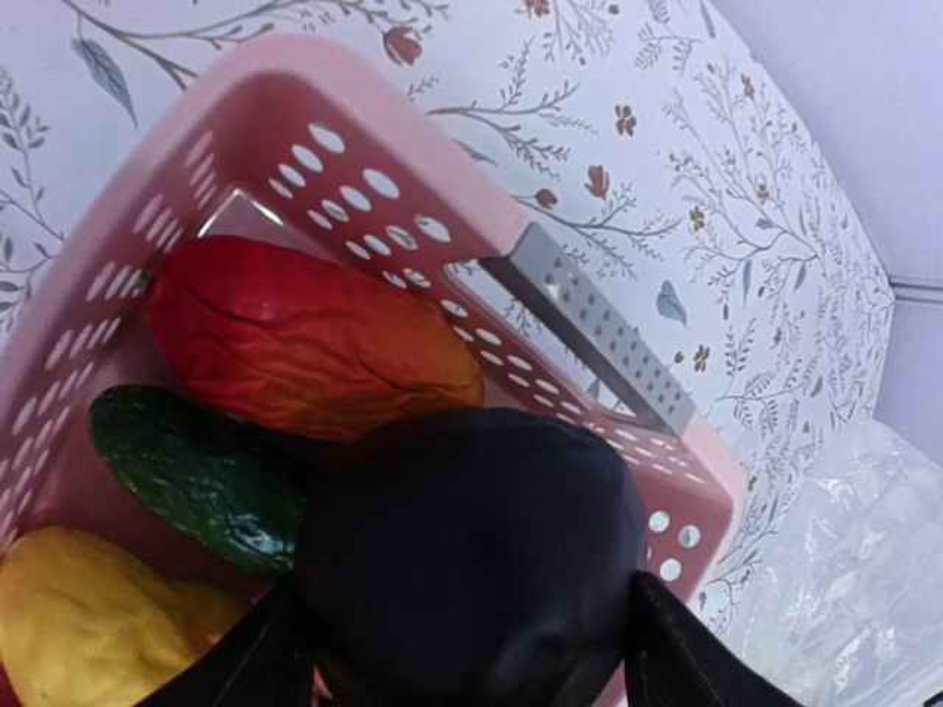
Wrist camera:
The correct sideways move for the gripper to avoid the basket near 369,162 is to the right.
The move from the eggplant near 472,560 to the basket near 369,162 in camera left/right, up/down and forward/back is 0.8 in left, 2.7 in up and 0.9 in forward.
